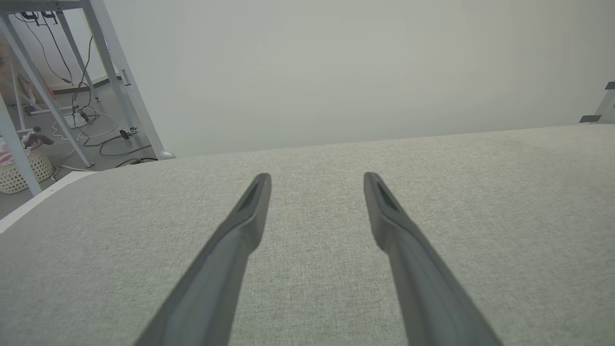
Q: Camera-to-point at (307, 234) range? Roughly is fine.
A: From the viewpoint of this photo, the point at (307, 234) is 211 millimetres away.
Q: Hey, which is nearer the camera, the point at (219, 17) or the point at (334, 111)?
A: Of the point at (219, 17) and the point at (334, 111), the lower depth value goes to the point at (219, 17).
Q: I need the depth offset of the point at (230, 131) relative to the point at (343, 249), please. Roughly is fine.
A: Compared with the point at (343, 249), the point at (230, 131) is farther from the lens by 396 millimetres.
Q: Depth-wise, the point at (149, 233) or the point at (521, 280): which comes first?
A: Out of the point at (149, 233) and the point at (521, 280), closest to the camera is the point at (521, 280).
